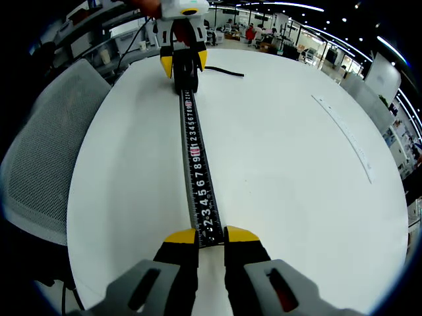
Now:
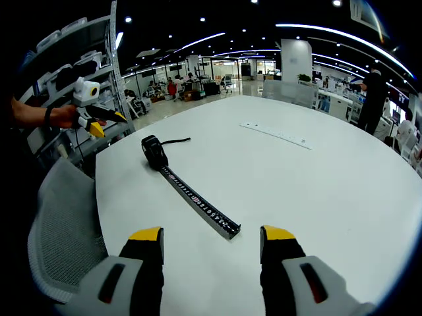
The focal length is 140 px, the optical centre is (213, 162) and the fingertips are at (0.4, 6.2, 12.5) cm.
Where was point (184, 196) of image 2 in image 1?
[184, 138]
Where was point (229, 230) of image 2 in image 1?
[205, 237]
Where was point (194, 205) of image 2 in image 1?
[186, 160]
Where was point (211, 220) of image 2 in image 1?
[192, 200]
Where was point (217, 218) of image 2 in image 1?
[203, 204]
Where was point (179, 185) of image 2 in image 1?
[188, 119]
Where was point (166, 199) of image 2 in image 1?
[162, 134]
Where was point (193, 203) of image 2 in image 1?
[187, 157]
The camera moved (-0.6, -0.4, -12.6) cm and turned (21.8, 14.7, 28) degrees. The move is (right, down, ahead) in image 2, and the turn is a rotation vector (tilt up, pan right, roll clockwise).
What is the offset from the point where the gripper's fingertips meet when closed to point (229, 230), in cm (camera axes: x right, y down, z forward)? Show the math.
Match in image 1: (205, 237)
Lens distortion: small
With the camera's turn undone = (205, 237) rotated by (-21.8, -14.7, -28) degrees = (227, 331)
Parallax in y = 331 - 230 = 101 px
Pixels from centre = 331 - 162 = 169 px
Depth = (focal length * move down - pixels from centre * move ahead) / parallax = (140 * (-0.4) - 169 * (-12.6)) / 101 = (-56 - (-2129.4)) / 101 = 2073.4 / 101 = 20.5 cm
Right of the camera: about 2.5 cm
Down from the camera: about 11.0 cm
Offset = (right, down, depth) - fingertips = (2.5, 11.0, 20.5) - (0.4, 6.2, 12.5) = (2.1, 4.8, 8.0) cm
Would the fingertips close on that exact spot? no
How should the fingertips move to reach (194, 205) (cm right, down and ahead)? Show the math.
Match in image 1: (186, 160)
Lens distortion: small
With the camera's turn undone = (186, 160) rotated by (-21.8, -14.7, -28) degrees = (160, 242)
Parallax in y = 242 - 205 = 37 px
Pixels from centre = 242 - 162 = 80 px
Depth = (focal length * move down - pixels from centre * move ahead) / parallax = (140 * (-0.4) - 80 * (-12.6)) / 37 = (-56 - (-1008)) / 37 = 952 / 37 = 25.7 cm
Right of the camera: about -3.7 cm
Down from the camera: about 8.3 cm
Offset = (right, down, depth) - fingertips = (-3.7, 8.3, 25.7) - (0.4, 6.2, 12.5) = (-4.1, 2.1, 13.2) cm
Would the fingertips close on that exact spot? no
